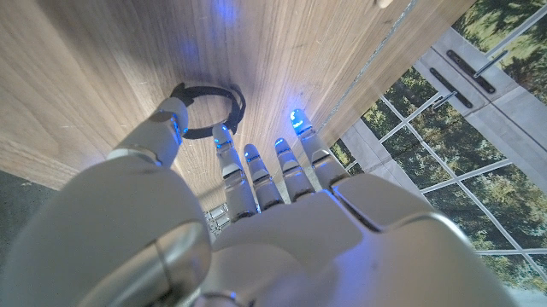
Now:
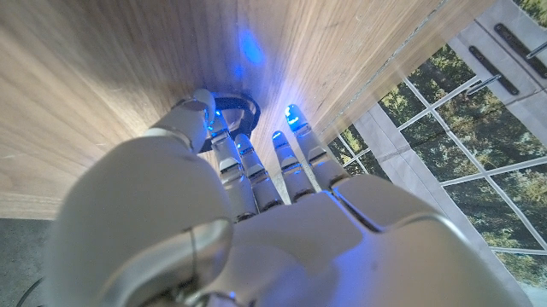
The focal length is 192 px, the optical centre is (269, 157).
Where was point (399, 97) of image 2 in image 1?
[378, 112]
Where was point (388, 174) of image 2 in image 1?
hidden
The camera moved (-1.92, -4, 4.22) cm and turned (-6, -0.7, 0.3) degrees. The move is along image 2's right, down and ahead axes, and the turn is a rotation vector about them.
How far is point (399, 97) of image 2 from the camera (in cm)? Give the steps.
In image 1: (378, 112)
Lens distortion: small
Corrected for the turn = (378, 112) rotated by (6, 0.7, -0.3) degrees = (384, 89)
Disparity in x = 384 - 399 = -15 px
Pixels from centre = 384 - 269 = 115 px
Depth = (focal length × move right - pixels from centre × move ahead) / disparity = (192 × (-1.92) - 115 × 4.22) / (-15) = (-368.64 - 485.3) / (-15) = -853.94 / (-15) = 56.9 cm
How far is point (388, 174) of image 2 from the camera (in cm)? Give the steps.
In image 1: hidden, so can't triangulate
Depth ≈ 73.8 cm
